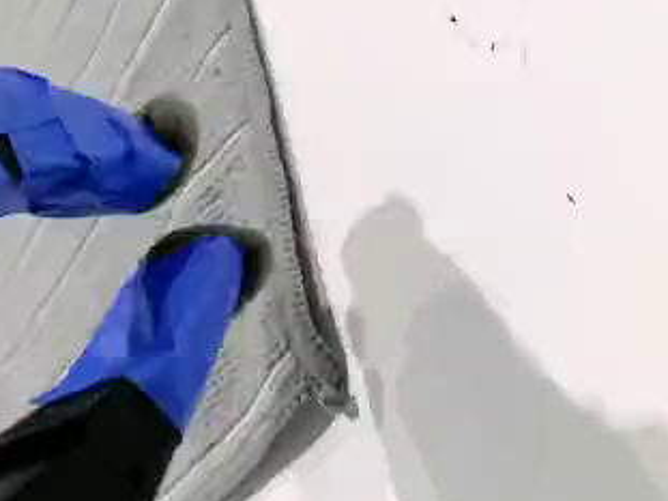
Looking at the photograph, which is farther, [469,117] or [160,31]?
[160,31]

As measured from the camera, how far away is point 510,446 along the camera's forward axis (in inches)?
5.38

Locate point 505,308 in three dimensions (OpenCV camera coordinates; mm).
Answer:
(24, 8, 139)

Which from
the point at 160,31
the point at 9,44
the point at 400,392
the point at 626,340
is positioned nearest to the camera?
the point at 626,340

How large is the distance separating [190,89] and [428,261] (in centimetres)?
9.1

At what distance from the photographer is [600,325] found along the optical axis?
126 millimetres

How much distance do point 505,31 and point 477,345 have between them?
46mm

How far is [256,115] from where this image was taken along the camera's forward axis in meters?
0.194

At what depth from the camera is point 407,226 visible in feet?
0.515

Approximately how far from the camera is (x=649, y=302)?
0.395 ft

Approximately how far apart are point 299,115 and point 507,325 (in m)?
0.067

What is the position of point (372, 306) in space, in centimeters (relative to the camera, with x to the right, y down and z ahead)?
(0.6, 0.9, 16.2)

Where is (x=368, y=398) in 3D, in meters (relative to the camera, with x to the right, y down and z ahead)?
(0.006, 0.024, 0.162)

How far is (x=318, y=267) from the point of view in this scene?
176mm

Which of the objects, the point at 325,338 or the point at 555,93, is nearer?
the point at 555,93

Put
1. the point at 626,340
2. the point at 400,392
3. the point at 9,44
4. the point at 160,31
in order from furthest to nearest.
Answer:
the point at 9,44, the point at 160,31, the point at 400,392, the point at 626,340

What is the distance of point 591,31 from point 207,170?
0.100 meters

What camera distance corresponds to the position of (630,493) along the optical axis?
12.1 centimetres

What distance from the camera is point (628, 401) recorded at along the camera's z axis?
0.400 feet

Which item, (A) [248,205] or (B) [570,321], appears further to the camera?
(A) [248,205]

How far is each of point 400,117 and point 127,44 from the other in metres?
0.117

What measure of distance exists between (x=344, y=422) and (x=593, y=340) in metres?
0.053

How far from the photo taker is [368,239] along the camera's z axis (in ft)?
0.541
